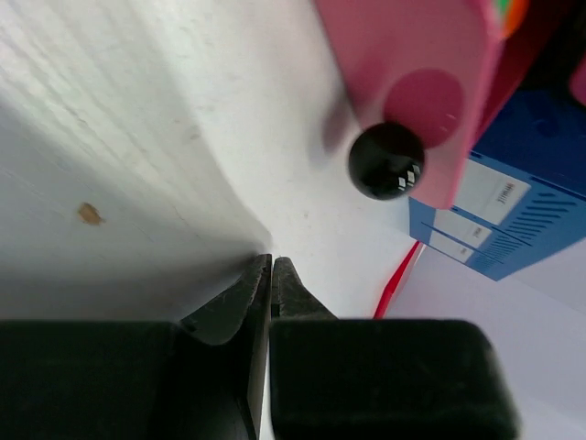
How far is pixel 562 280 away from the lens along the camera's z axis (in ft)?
2.684

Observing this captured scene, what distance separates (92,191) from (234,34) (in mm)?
47

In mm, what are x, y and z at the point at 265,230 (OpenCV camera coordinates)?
(-8, 3, 142)

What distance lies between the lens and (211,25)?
2.99 inches

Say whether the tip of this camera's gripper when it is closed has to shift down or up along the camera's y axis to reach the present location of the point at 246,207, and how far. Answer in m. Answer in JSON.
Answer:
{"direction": "up", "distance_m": 0.022}

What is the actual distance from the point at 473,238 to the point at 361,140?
11.39 inches

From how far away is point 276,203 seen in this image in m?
0.138

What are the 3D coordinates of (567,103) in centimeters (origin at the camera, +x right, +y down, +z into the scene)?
(16.6, -7.1, 21.0)

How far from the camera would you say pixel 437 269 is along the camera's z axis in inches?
37.91

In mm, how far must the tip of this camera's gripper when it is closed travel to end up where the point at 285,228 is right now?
17

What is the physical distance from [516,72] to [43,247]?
238 millimetres

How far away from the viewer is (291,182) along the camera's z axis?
14.1 centimetres

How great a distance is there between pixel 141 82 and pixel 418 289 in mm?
979

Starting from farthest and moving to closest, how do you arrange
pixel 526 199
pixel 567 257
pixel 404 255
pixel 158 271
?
pixel 567 257 > pixel 404 255 > pixel 526 199 > pixel 158 271

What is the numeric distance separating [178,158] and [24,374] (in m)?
0.062

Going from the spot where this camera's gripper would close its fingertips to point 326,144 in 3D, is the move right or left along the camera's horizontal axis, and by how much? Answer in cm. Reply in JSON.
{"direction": "right", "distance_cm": 2.2}

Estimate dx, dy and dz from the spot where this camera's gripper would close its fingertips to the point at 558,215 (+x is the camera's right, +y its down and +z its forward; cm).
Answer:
(18.1, -2.2, 8.0)

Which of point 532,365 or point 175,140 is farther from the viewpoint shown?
point 532,365

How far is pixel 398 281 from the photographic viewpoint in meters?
0.682

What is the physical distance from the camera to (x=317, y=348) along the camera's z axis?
32 mm

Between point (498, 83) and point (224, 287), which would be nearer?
point (224, 287)

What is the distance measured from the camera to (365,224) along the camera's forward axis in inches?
10.69

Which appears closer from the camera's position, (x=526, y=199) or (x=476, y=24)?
(x=476, y=24)

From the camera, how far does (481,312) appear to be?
899 millimetres

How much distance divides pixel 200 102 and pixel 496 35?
2.63 inches

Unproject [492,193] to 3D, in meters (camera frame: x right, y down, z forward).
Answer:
(0.147, -0.021, 0.254)

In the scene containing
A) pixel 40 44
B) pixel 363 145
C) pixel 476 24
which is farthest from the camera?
pixel 363 145
